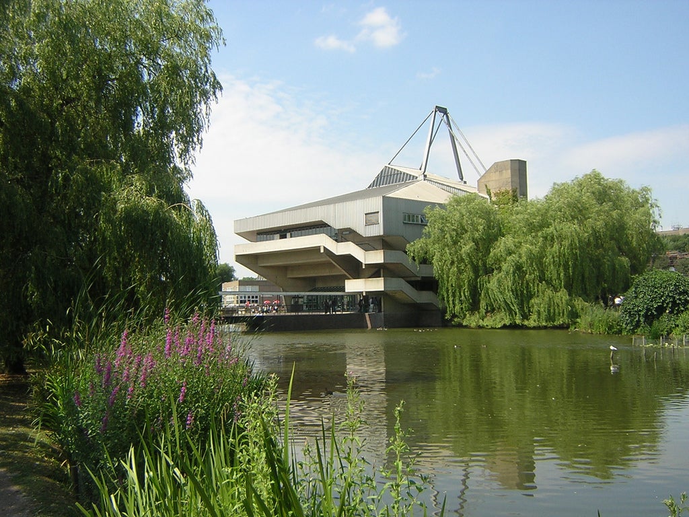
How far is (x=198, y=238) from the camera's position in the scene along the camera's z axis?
10789mm

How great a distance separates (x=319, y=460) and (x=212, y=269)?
7964 millimetres

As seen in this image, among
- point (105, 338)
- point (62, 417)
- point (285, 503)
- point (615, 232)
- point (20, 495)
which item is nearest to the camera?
point (285, 503)

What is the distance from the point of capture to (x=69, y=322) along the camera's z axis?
32.2 feet

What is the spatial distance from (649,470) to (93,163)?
956 centimetres

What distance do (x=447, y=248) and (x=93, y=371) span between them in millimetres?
30459

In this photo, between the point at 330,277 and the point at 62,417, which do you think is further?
the point at 330,277

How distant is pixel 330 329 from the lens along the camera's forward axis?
38.2 meters

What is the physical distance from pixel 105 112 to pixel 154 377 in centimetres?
775

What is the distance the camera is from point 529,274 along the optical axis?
1245 inches

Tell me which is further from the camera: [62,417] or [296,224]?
[296,224]

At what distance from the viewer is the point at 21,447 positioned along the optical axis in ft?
21.0

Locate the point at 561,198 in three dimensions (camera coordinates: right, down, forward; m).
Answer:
(10.51, -2.88, 32.25)

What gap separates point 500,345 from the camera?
23281 mm

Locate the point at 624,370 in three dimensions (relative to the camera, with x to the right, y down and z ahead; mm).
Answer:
(6305, 2520, 14977)

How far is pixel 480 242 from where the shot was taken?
34844 mm

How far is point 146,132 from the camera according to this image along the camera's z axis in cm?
1315

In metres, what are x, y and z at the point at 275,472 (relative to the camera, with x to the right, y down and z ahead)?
(-0.28, 0.87, 2.70)

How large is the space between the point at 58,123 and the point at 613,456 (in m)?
9.87

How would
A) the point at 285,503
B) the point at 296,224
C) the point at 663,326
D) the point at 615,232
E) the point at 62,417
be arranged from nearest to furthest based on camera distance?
1. the point at 285,503
2. the point at 62,417
3. the point at 663,326
4. the point at 615,232
5. the point at 296,224

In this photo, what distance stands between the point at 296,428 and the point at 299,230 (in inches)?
1632

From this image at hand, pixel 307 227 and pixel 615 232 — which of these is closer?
pixel 615 232

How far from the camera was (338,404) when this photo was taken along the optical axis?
35.3ft
